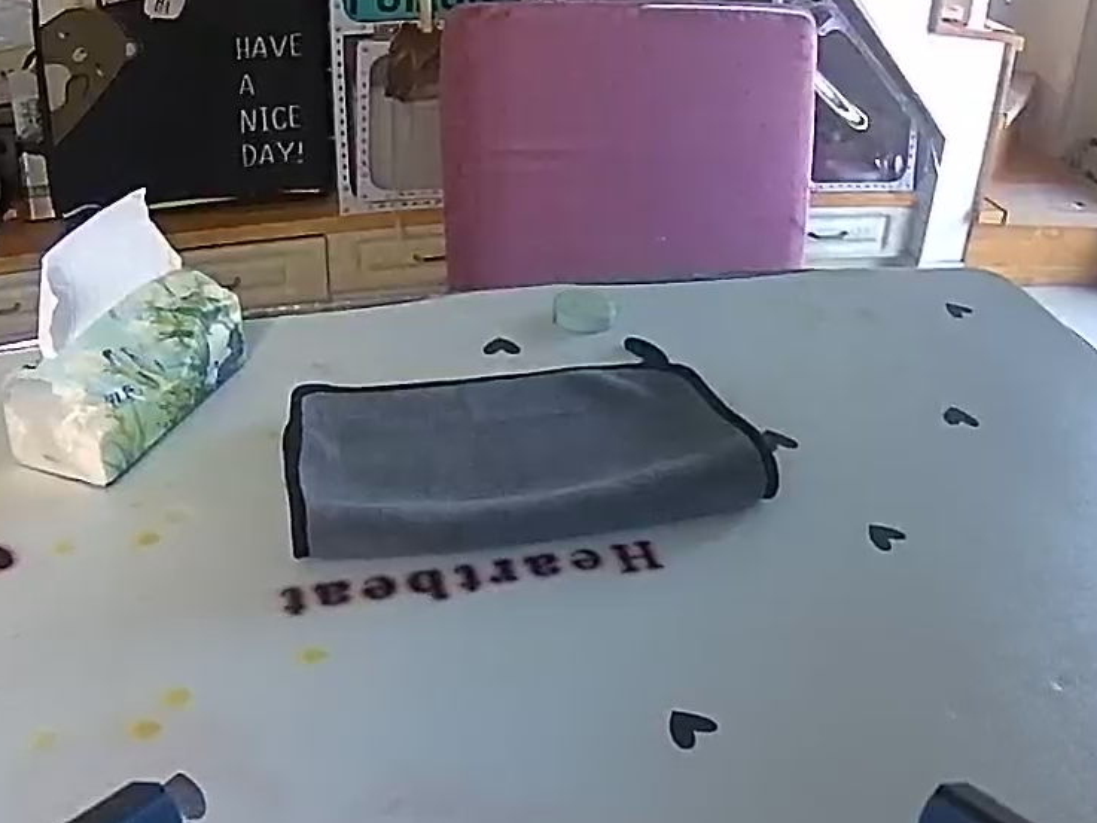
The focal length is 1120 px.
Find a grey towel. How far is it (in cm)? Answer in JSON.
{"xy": [524, 459], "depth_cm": 71.2}
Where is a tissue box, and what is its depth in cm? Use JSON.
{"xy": [125, 381], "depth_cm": 67.7}
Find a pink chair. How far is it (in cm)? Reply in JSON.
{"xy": [628, 143], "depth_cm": 206.2}
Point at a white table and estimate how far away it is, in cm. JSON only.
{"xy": [494, 731], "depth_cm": 54.9}
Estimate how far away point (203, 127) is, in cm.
213.6
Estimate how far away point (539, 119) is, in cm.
199.1
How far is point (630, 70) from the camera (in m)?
1.989
